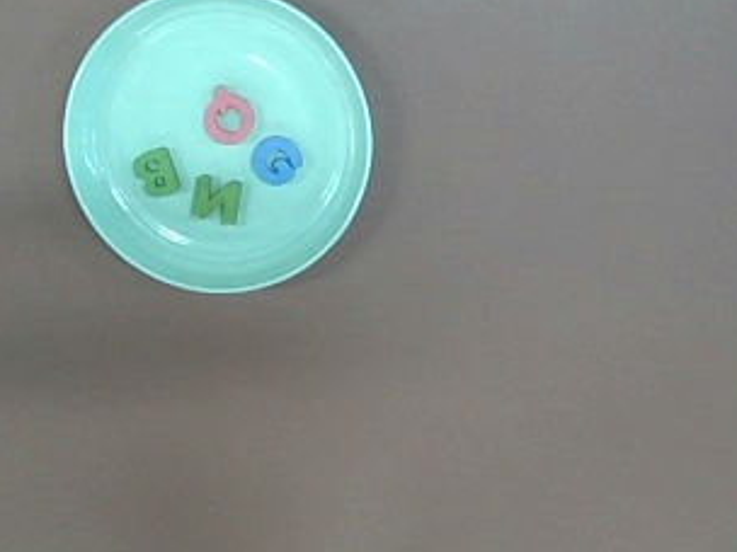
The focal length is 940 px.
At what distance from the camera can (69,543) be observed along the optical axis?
0.697 meters

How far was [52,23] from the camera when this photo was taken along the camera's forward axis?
601mm

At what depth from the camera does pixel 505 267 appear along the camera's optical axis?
2.122ft

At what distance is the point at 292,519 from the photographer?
0.694 meters

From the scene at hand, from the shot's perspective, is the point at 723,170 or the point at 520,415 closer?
the point at 723,170

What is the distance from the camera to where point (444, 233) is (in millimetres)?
640

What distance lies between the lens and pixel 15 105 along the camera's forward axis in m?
0.614

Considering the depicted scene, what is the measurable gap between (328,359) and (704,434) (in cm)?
27.6

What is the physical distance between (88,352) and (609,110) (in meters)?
0.394

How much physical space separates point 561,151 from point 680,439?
0.229 m

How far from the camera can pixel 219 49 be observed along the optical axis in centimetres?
60.4

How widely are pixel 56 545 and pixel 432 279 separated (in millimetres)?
344

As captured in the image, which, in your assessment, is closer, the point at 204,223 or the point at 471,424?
the point at 204,223

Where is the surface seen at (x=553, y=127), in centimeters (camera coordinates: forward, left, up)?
(62.3, -12.3, 9.9)

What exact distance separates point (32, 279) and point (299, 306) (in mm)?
186

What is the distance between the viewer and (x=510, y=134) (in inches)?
24.55

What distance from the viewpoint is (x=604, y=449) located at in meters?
0.683

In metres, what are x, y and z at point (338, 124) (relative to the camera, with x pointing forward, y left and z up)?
(0.612, 0.020, 0.099)

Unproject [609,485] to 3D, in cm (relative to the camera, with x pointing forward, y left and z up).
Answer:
(69.0, -17.5, -15.2)

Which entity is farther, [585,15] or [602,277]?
[602,277]

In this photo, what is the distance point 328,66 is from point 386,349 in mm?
200
